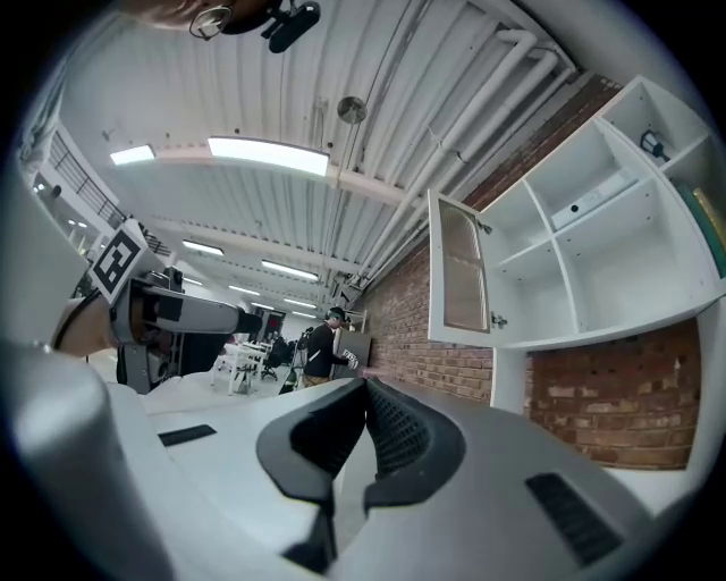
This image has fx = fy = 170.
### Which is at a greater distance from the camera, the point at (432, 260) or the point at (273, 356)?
The point at (273, 356)

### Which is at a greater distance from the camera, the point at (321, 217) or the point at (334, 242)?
The point at (334, 242)

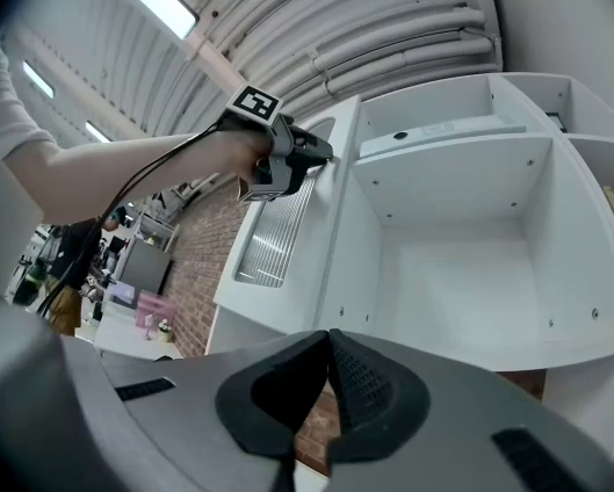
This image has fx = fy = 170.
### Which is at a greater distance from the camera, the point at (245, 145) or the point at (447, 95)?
The point at (447, 95)

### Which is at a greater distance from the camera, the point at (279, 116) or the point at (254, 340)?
The point at (254, 340)

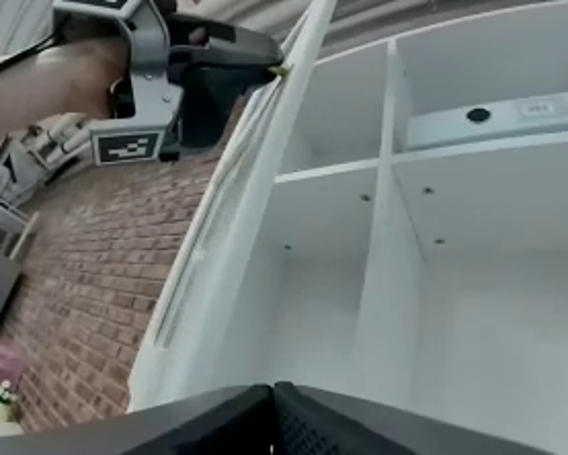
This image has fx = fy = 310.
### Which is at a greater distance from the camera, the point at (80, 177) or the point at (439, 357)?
The point at (80, 177)

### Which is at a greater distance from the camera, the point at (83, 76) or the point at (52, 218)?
The point at (52, 218)

